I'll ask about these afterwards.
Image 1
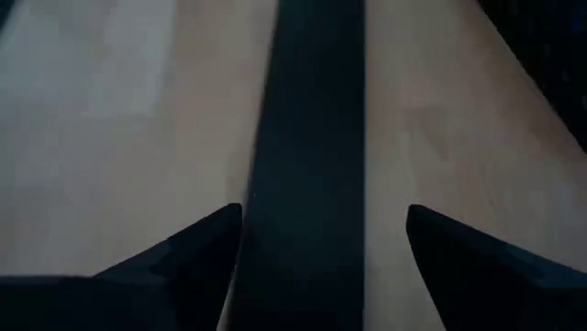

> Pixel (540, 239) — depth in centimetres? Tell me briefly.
Roughly 12.0 centimetres from the viewpoint.
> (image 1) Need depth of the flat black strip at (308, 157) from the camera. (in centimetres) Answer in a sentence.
That's 14.3 centimetres.
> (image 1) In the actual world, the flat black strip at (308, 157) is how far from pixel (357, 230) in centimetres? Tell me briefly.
roughly 4.0 centimetres
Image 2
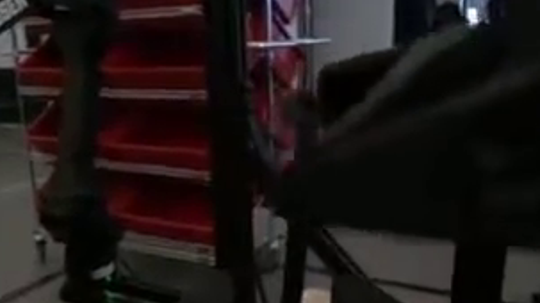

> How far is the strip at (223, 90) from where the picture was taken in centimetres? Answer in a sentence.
The depth is 56.0 centimetres.
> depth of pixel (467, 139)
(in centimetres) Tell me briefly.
Roughly 12.2 centimetres.
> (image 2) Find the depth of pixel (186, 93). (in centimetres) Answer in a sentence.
It's roughly 226.1 centimetres from the lens.
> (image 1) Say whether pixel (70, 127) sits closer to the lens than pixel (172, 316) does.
No.
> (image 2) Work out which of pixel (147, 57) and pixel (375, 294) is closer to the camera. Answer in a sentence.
That would be pixel (375, 294).
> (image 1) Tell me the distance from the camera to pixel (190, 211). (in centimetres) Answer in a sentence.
It's roughly 14.0 centimetres from the lens.
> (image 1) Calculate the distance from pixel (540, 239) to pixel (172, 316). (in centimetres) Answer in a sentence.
I get 13.8 centimetres.
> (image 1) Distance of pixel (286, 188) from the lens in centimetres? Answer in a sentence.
The camera is 13.8 centimetres from pixel (286, 188).
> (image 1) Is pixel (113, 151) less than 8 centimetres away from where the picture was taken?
No.
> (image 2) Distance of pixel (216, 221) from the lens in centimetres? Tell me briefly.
58.7 centimetres from the camera.
